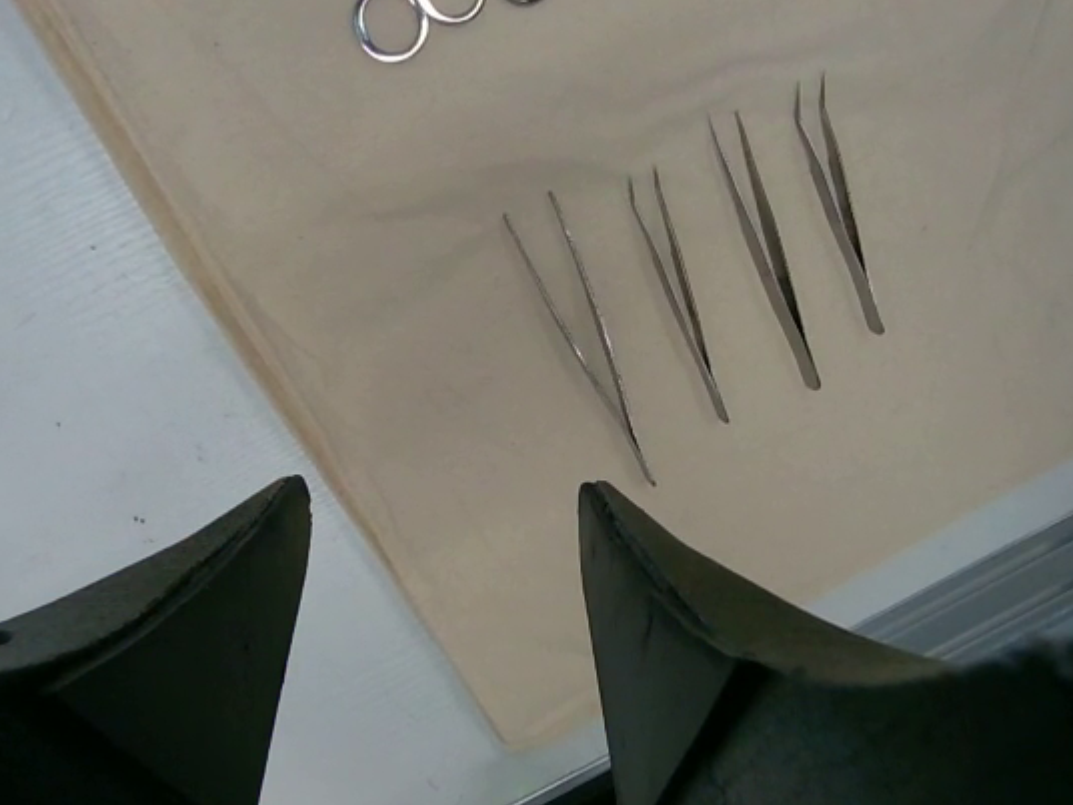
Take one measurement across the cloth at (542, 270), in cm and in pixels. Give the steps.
Physical size ≈ 33.7 cm
Edge pixels: (542, 5), (542, 739)
Size in the image = 739 - 5 = 734 px
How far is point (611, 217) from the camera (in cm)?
32.6
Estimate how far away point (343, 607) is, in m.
0.362
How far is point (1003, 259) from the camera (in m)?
0.357
